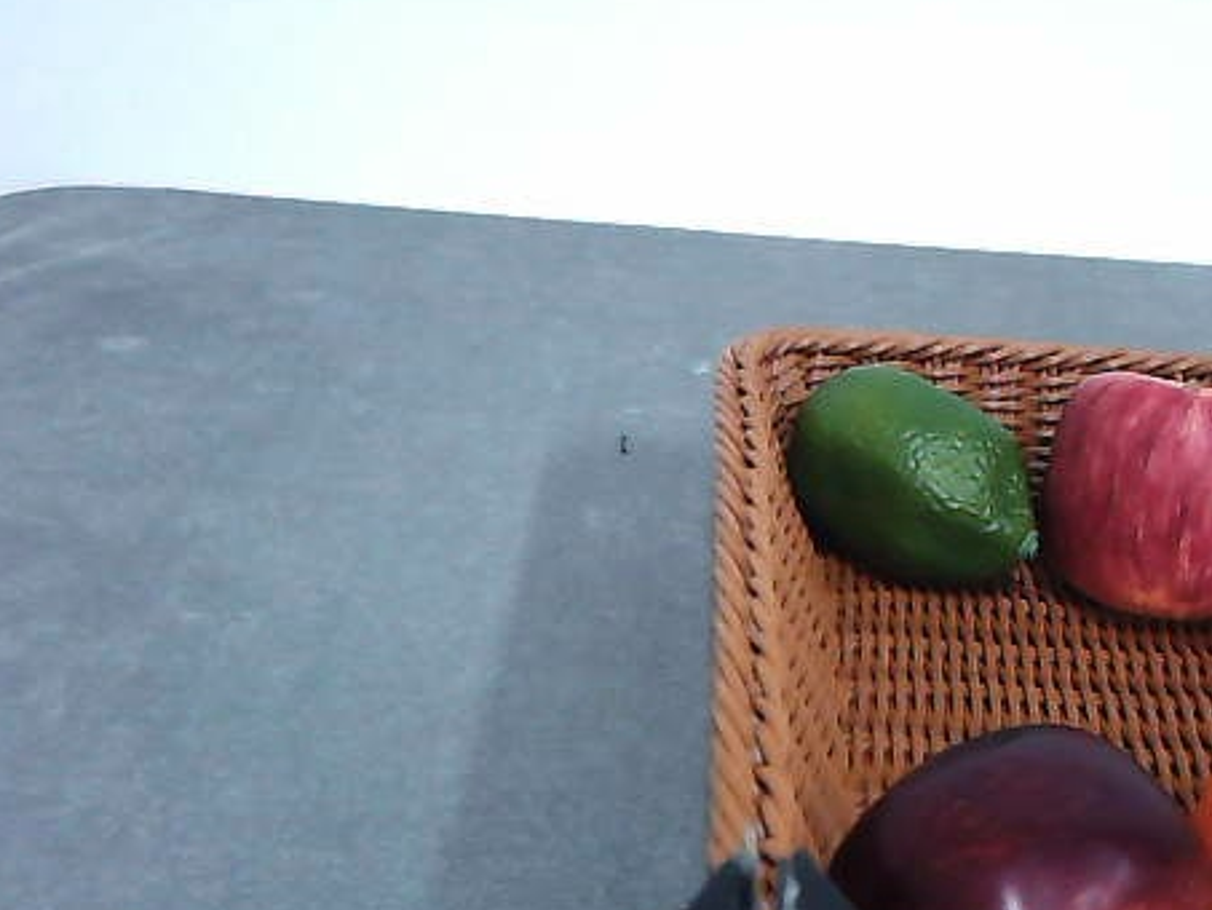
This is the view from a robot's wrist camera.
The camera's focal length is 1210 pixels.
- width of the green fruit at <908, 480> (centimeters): 5.7
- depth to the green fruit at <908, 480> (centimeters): 34.6
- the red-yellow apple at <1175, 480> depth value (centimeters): 32.8
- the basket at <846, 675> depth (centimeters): 33.4
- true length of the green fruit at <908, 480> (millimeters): 80
